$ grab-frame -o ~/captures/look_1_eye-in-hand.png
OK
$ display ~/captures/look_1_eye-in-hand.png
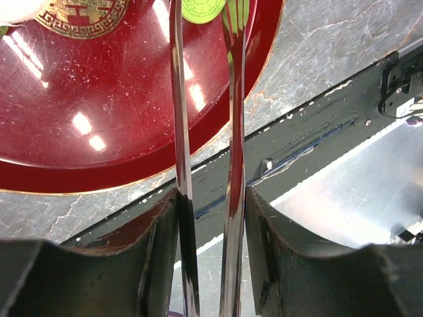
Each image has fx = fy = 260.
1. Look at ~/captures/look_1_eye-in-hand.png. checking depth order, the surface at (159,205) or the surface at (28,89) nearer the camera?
The surface at (159,205).
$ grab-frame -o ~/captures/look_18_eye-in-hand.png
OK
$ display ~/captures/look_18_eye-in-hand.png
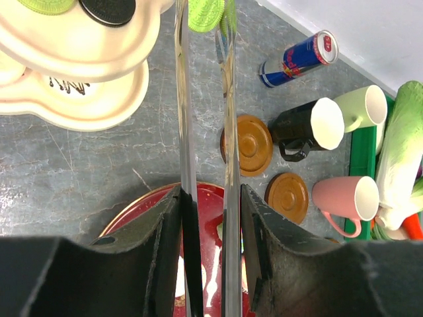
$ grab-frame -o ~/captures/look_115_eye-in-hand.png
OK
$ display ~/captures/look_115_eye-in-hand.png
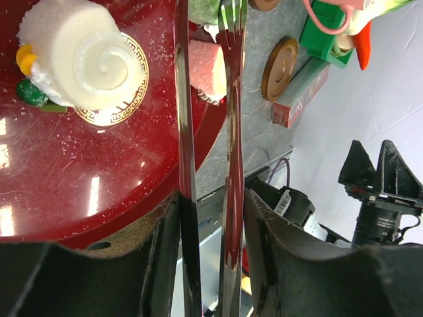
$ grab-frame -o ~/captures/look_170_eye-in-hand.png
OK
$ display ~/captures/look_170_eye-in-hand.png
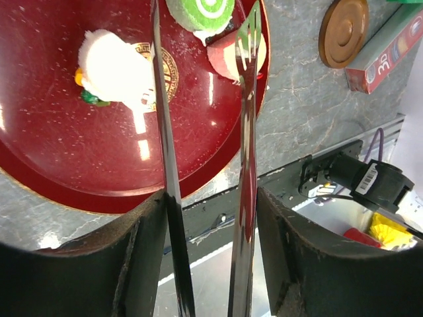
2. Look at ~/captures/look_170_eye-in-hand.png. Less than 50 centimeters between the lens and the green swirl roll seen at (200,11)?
Yep.
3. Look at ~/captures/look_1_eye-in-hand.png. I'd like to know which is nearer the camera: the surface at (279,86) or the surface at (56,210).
The surface at (56,210).
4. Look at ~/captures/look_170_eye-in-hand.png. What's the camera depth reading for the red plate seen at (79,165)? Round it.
27 centimeters.
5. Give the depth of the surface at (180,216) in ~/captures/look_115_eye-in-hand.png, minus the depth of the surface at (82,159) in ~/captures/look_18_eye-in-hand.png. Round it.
-20 centimeters.
